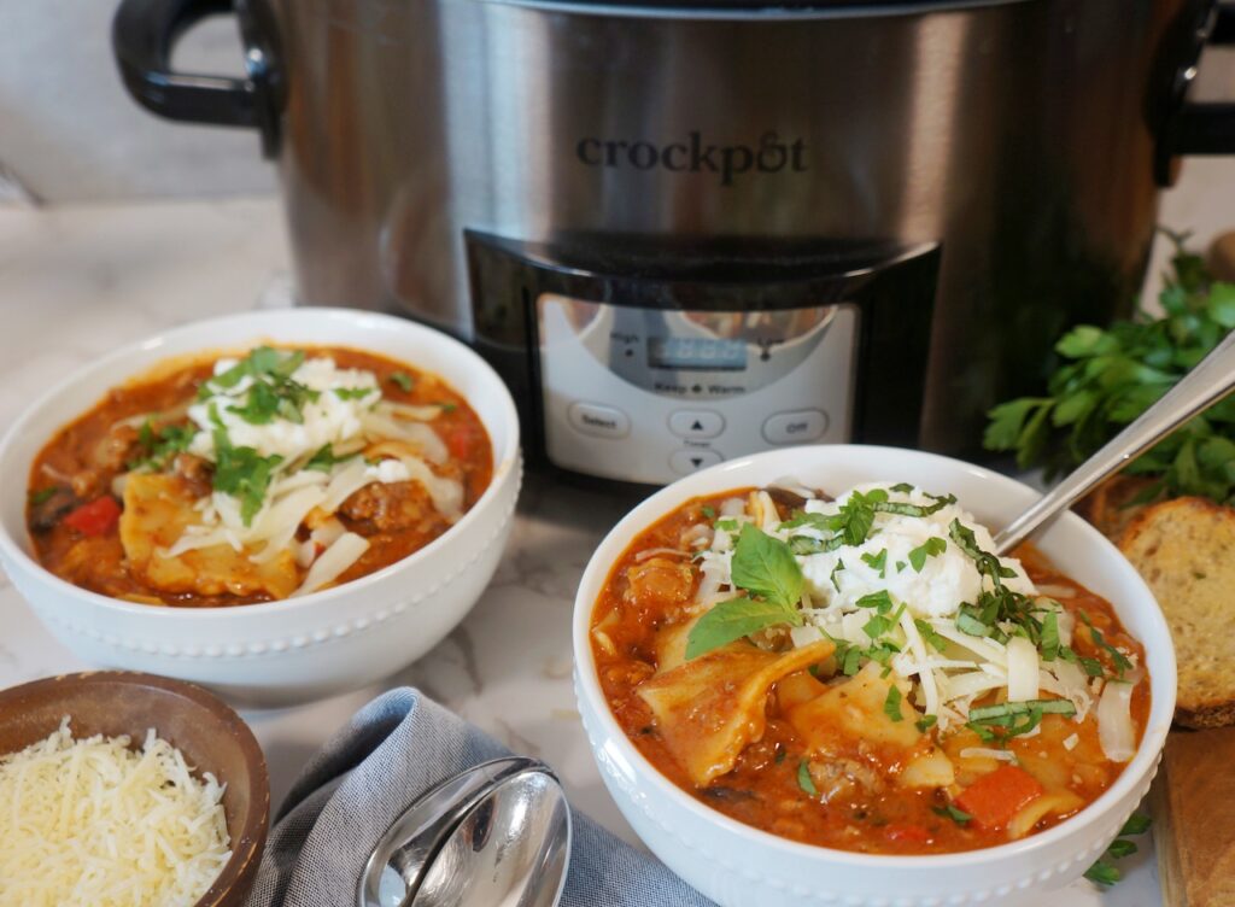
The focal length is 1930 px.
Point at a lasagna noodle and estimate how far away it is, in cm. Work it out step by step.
Pixel: (720, 702)
Endpoints: (666, 744), (829, 641)
Size in the image = √((829 − 666)² + (744 − 641)²) = 193 px
True size ≈ 5.0 cm
Distance from the camera = focal length × true size ÷ size in the image = 1930 × 5.0 ÷ 193 = 50.0 cm
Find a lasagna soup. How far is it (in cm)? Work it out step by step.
Pixel: (864, 671)
Endpoints: (597, 616), (1140, 725)
Size in the image = √((1140 − 597)² + (725 − 616)²) = 554 px
True size ≈ 14.5 cm
Distance from the camera = focal length × true size ÷ size in the image = 1930 × 14.5 ÷ 554 = 50.5 cm
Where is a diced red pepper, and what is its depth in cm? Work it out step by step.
Pixel: (999, 796)
Endpoints: (965, 811), (1036, 779)
Size in the image = √((1036 − 965)² + (811 − 779)²) = 78 px
True size ≈ 1.9 cm
Distance from the camera = focal length × true size ÷ size in the image = 1930 × 1.9 ÷ 78 = 47.0 cm
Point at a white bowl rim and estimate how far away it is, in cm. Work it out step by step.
Pixel: (838, 854)
Endpoints: (572, 632), (1154, 760)
Size in the image = √((1154 − 572)² + (760 − 632)²) = 596 px
True size ≈ 14.8 cm
Distance from the camera = focal length × true size ÷ size in the image = 1930 × 14.8 ÷ 596 = 47.9 cm
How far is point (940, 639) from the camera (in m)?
0.508
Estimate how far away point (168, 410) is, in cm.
64.6
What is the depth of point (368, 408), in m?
0.625
